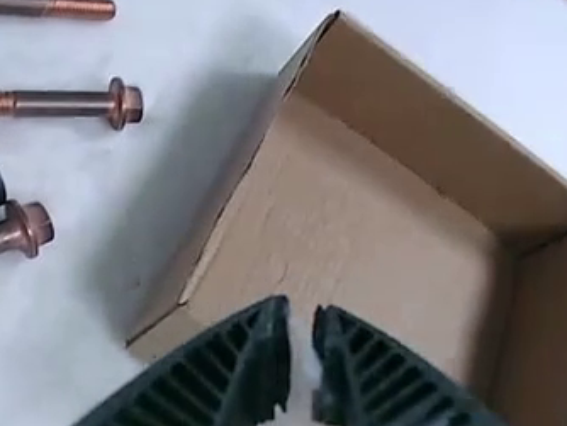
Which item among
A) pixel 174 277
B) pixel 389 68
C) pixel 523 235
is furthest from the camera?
pixel 523 235

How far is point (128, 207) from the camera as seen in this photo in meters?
0.275

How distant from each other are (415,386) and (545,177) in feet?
0.775

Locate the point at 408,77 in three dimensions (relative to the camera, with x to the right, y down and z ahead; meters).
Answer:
(0.050, -0.055, 0.304)

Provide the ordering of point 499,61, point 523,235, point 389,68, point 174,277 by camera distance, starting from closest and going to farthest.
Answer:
1. point 174,277
2. point 389,68
3. point 523,235
4. point 499,61

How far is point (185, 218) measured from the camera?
283 mm

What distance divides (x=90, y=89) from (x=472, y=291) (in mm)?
177

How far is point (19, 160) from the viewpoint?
0.869 feet

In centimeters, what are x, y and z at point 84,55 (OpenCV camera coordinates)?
(-7.4, -5.9, 29.1)

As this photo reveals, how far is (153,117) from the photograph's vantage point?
293 millimetres

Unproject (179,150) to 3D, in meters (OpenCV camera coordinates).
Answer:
(-0.039, -0.024, 0.293)

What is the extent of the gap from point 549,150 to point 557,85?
0.151 ft

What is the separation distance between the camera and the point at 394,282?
31.0 centimetres

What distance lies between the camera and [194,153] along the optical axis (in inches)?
11.63

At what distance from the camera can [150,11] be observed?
31.1cm

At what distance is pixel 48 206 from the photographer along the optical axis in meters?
0.263

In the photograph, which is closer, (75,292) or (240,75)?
(75,292)

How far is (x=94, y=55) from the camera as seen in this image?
0.960 ft

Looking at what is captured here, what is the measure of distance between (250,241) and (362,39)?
9.1 centimetres

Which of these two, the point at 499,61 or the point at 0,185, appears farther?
the point at 499,61

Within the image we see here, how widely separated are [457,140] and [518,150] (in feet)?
0.085

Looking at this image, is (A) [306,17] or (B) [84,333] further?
(A) [306,17]

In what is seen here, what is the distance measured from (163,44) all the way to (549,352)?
19.5cm
